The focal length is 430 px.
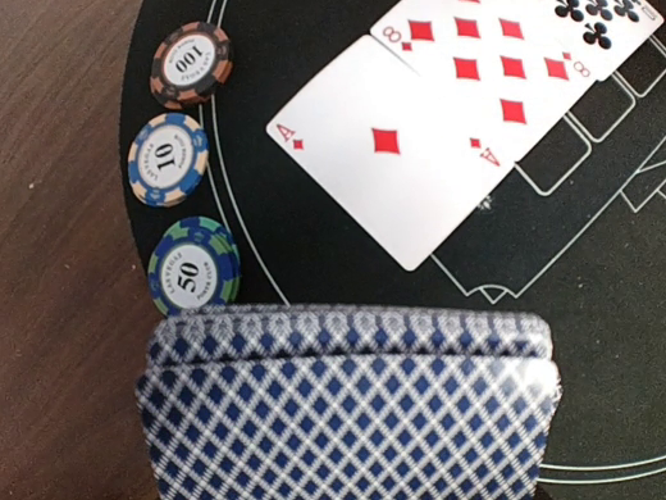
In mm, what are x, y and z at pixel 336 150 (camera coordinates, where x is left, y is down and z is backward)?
(-1, -40, -171)

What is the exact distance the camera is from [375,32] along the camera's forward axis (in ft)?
0.560

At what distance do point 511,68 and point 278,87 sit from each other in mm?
100

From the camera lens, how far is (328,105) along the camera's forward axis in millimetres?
172

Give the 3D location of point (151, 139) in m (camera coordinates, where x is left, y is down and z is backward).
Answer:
(0.080, -0.049, -0.175)

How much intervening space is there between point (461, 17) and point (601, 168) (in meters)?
0.088

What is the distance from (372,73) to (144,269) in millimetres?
133

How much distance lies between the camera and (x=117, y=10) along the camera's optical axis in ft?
0.653

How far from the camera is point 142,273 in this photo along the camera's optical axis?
0.186m

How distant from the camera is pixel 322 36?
175 millimetres

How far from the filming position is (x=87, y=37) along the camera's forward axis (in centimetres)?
20.2

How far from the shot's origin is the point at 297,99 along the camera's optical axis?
17.4 cm

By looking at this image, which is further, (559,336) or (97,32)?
(97,32)

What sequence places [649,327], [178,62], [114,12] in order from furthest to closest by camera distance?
[114,12] → [178,62] → [649,327]

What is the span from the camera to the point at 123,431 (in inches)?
7.31

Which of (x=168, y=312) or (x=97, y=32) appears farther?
(x=97, y=32)

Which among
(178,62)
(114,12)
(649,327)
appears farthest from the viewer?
(114,12)

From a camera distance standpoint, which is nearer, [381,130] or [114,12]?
[381,130]

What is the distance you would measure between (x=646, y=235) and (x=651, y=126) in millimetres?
50

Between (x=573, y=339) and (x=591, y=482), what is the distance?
0.225ft

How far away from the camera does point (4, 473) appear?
202mm

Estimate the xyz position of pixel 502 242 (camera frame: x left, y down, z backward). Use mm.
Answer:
(-66, -3, -159)

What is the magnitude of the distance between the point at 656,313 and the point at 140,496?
0.855 ft
